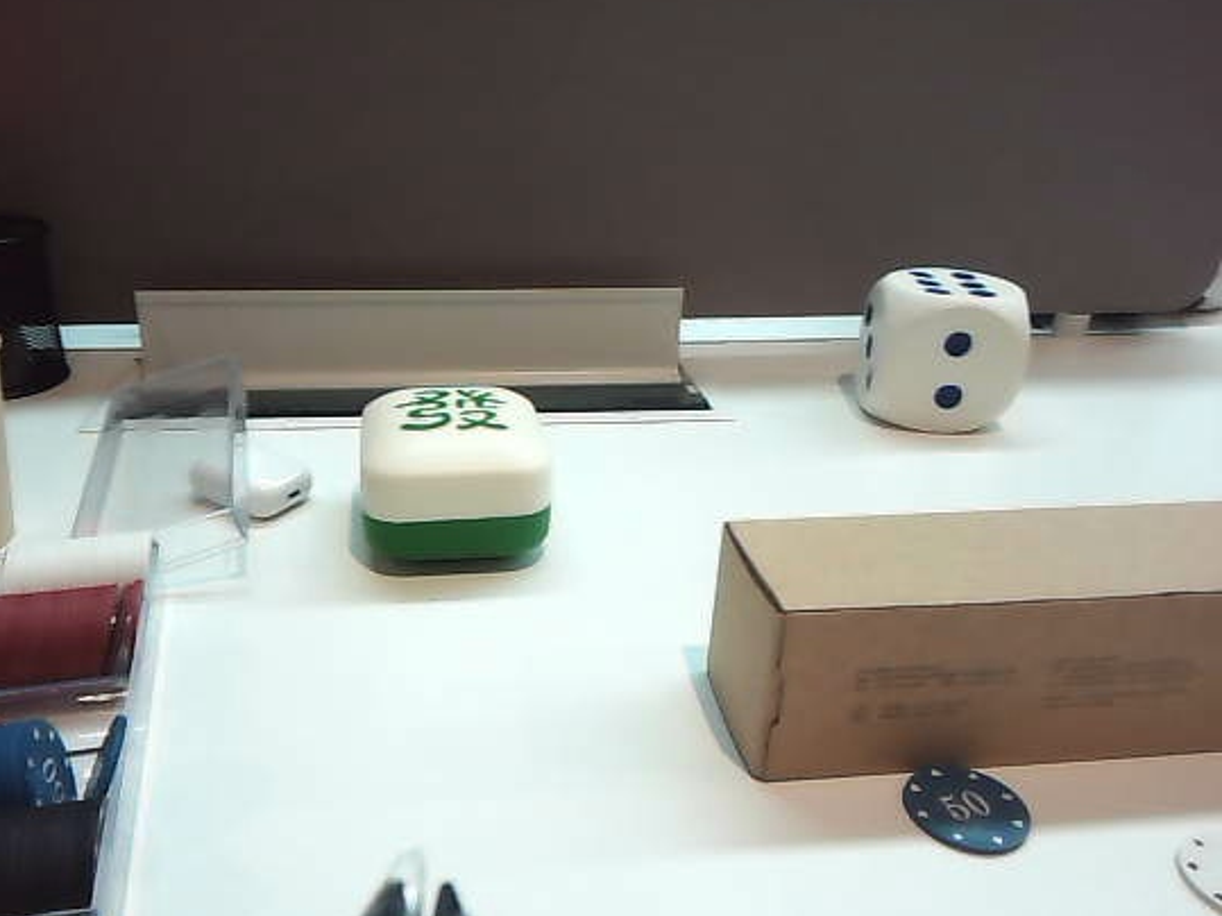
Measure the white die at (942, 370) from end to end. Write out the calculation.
Actual size ≈ 10.1 cm
Endpoints: (938, 432), (949, 269)
Apparent size = √((949 − 938)² + (432 − 269)²) = 163 px
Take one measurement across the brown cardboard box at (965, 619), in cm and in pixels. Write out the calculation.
Actual size ≈ 8.9 cm
Endpoints: (961, 512), (972, 766)
Apparent size = √((972 − 961)² + (766 − 512)²) = 254 px
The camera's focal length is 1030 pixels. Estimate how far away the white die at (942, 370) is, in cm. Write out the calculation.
Depth = focal length × actual size ÷ apparent size = 1030 × 10.1 ÷ 163 = 63.8 cm
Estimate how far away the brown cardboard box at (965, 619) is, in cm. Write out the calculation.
Depth = focal length × actual size ÷ apparent size = 1030 × 8.9 ÷ 254 = 36.1 cm
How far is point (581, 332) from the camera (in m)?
0.706
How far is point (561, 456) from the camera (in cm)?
58.3
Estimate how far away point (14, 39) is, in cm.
62.1
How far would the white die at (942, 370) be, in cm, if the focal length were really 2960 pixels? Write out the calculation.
Depth = focal length × actual size ÷ apparent size = 2960 × 10.1 ÷ 163 = 183.4 cm
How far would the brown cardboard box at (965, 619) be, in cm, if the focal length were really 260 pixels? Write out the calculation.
Depth = focal length × actual size ÷ apparent size = 260 × 8.9 ÷ 254 = 9.1 cm
